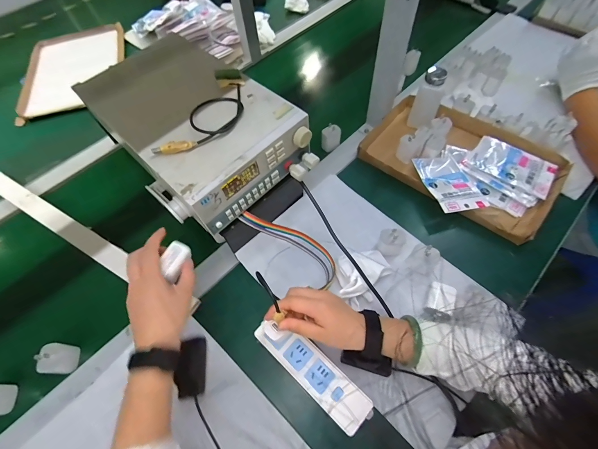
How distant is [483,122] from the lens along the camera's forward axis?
0.63 m

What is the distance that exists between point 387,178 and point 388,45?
0.825 feet

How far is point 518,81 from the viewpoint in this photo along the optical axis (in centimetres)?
74.2

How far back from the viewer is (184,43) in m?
0.52

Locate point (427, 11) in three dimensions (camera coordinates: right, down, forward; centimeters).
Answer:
(47.0, -77.6, 107.0)

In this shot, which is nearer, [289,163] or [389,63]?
[289,163]

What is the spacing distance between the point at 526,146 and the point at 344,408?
617 millimetres

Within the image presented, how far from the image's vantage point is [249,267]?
522 mm

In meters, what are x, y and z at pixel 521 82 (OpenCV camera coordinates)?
(0.556, -0.355, 0.735)

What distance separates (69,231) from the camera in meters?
0.57

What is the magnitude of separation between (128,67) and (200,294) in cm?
42.0

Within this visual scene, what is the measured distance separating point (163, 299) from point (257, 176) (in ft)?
0.68

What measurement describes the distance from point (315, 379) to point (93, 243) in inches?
18.89

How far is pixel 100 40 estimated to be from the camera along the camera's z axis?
91.2 centimetres

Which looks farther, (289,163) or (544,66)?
(544,66)

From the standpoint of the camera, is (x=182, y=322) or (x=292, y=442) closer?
(x=182, y=322)

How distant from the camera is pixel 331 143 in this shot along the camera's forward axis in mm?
664

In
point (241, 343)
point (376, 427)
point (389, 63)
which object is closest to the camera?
point (376, 427)

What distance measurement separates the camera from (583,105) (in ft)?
1.99

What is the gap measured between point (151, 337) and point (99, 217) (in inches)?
15.09

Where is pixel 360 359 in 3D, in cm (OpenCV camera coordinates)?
(8.4, 18.4, 40.2)

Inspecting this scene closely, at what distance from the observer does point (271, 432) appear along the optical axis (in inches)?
16.11

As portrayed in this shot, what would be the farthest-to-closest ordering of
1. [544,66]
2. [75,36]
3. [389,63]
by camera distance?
[75,36]
[544,66]
[389,63]
